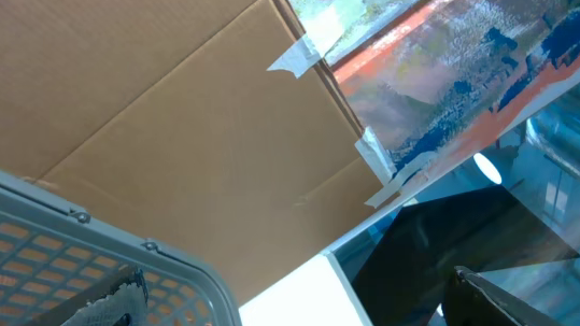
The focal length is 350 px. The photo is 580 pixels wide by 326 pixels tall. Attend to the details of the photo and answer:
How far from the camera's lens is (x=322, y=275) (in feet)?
2.943

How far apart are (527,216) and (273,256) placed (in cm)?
59.7

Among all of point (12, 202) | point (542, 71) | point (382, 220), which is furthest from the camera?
point (382, 220)

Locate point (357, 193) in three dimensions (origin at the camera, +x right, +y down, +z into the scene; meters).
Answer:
(0.154, 0.068, 0.794)

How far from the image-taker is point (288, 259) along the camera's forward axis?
2.851ft

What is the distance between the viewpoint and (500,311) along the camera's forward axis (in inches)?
2.72

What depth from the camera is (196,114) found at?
509 millimetres

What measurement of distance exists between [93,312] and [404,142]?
2.390 feet

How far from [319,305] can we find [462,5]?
2.338 ft

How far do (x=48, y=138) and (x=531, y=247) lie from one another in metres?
0.923

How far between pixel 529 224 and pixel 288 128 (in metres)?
0.611

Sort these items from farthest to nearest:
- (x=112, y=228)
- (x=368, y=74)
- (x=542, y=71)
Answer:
(x=542, y=71) → (x=368, y=74) → (x=112, y=228)

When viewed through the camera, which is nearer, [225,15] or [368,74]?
[225,15]

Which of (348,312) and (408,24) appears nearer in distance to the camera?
(408,24)

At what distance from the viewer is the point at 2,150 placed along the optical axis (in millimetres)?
440

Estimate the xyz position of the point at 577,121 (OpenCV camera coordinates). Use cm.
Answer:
(203.0, -29.6, 242.5)

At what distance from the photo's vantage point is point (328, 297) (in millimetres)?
866

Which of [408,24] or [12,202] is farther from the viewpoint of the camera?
[408,24]

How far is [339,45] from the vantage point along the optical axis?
0.530 meters

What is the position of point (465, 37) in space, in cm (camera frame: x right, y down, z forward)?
(31.0, -22.3, 61.1)

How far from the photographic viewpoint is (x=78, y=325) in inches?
2.66

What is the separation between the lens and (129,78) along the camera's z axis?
1.439 feet

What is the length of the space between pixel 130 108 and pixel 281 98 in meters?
0.216
